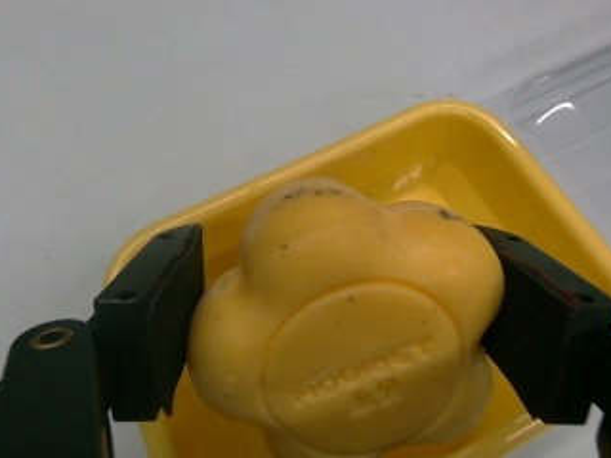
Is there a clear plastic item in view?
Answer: Yes, at the right edge.
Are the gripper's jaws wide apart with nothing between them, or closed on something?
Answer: Closed on something.
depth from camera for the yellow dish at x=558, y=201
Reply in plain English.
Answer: The z-distance from the camera to the yellow dish at x=558, y=201 is 0.119m.
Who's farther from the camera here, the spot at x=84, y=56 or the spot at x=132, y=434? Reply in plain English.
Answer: In this photo, of the spot at x=84, y=56 and the spot at x=132, y=434, the more distant one is the spot at x=84, y=56.
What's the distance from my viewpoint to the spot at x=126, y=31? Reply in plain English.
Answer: By my estimate, the spot at x=126, y=31 is 0.194m from the camera.
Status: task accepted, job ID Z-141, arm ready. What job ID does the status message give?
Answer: The job ID is Z-141.
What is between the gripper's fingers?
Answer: A yellow flower-shaped object, possibly soap.
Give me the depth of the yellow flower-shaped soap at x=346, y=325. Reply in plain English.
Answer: The yellow flower-shaped soap at x=346, y=325 appears at a camera distance of 0.069m.
